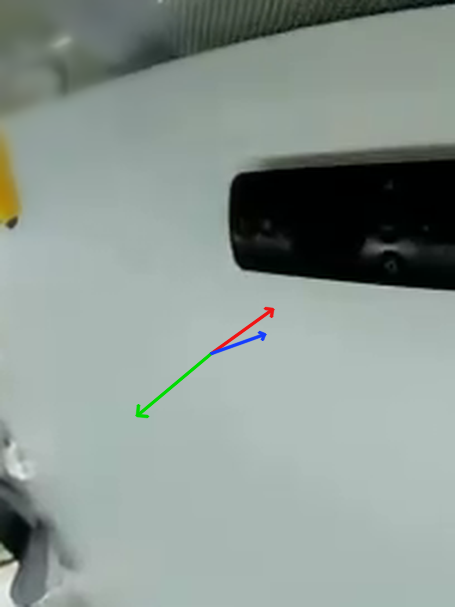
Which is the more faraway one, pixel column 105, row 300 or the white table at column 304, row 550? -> Pixel column 105, row 300.
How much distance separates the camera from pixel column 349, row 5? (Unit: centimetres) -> 16.2 centimeters.
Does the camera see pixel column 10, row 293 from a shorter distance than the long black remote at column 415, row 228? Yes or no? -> No.
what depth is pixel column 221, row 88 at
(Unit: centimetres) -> 19.0 centimeters.
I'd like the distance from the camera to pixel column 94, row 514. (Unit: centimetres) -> 37.2 centimeters.
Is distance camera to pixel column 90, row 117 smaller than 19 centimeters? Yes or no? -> No.
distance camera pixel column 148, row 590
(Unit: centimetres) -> 33.8 centimeters.
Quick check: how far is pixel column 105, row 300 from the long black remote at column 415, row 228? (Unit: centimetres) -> 21.2 centimeters.
